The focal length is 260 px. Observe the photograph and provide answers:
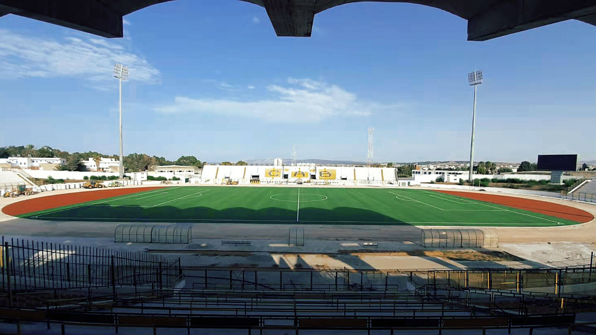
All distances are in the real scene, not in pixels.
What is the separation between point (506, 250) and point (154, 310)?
23.6 metres

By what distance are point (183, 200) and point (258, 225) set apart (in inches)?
786

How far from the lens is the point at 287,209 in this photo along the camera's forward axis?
115 ft

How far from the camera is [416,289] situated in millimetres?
12234

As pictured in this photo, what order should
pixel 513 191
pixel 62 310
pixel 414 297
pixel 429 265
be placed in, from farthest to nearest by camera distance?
pixel 513 191
pixel 429 265
pixel 414 297
pixel 62 310

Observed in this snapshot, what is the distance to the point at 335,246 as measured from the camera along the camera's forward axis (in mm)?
20406

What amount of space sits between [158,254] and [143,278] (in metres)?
5.85

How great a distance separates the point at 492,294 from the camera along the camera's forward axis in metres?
10.3

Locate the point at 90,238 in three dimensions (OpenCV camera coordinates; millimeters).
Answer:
(-17061, 5871, 21578)

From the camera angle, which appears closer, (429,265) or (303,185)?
(429,265)

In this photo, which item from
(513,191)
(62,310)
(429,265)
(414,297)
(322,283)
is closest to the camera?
(62,310)

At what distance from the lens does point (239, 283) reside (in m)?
14.2

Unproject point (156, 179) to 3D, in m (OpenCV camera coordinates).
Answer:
(-40.54, 3.36, 75.00)

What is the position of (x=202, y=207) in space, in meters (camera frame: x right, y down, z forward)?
(-13.03, 5.39, 35.62)

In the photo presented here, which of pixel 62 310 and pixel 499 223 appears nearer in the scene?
pixel 62 310

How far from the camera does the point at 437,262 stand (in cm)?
1777

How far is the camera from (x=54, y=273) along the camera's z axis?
14.3m

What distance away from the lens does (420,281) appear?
14.8 meters

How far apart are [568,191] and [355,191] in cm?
4254

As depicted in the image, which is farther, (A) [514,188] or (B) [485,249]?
(A) [514,188]

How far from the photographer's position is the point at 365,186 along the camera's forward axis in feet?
217

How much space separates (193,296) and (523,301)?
11.4m

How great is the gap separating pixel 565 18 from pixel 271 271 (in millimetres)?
15541
